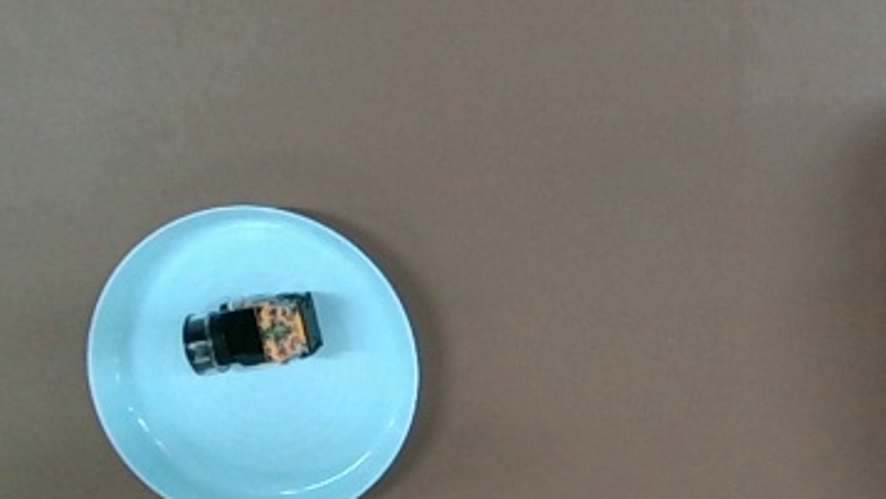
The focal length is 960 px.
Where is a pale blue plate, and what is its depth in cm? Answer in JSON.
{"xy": [265, 445], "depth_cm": 55.5}
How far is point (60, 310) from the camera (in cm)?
54.9
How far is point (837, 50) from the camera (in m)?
0.52
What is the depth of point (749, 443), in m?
0.56
